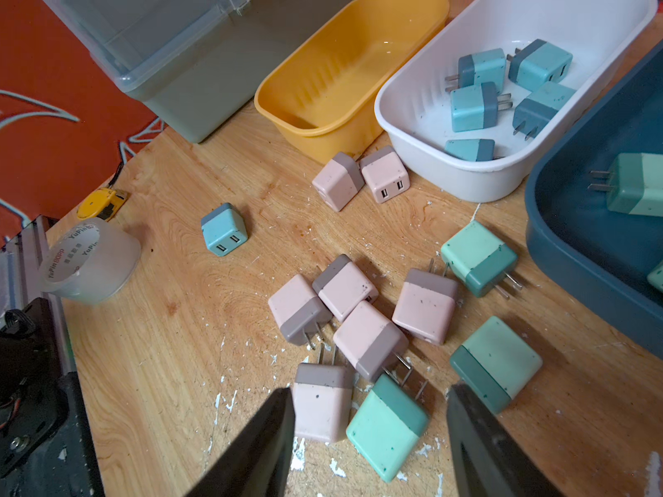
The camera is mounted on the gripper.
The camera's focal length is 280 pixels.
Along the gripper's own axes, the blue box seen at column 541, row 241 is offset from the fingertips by 111 mm right, 7 mm up and 102 mm forward.
